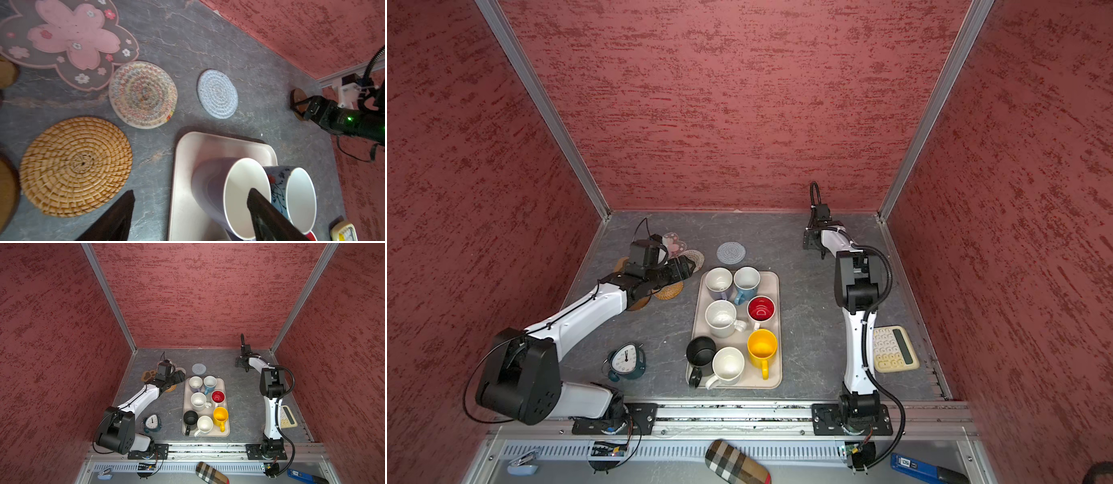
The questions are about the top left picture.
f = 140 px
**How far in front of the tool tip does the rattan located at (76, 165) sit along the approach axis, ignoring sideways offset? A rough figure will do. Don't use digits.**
six centimetres

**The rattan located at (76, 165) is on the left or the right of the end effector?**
left

